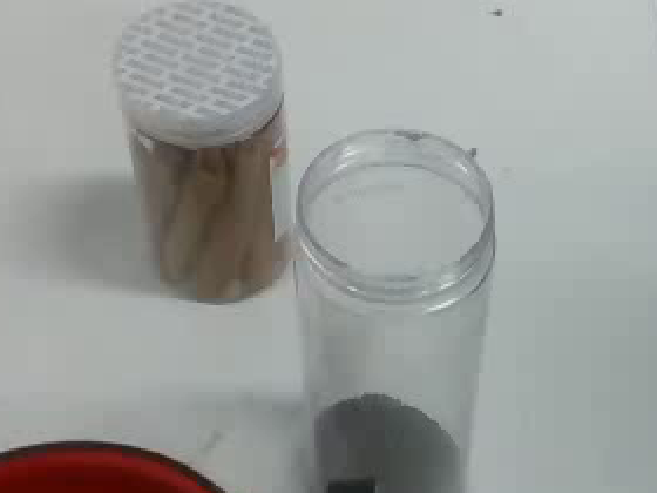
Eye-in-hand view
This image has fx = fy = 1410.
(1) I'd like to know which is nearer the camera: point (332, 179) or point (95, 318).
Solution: Point (332, 179)
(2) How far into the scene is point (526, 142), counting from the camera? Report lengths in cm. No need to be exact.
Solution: 69 cm
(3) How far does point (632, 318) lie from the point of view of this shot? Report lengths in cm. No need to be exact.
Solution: 62 cm
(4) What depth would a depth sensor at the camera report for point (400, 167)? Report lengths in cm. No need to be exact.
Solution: 45 cm
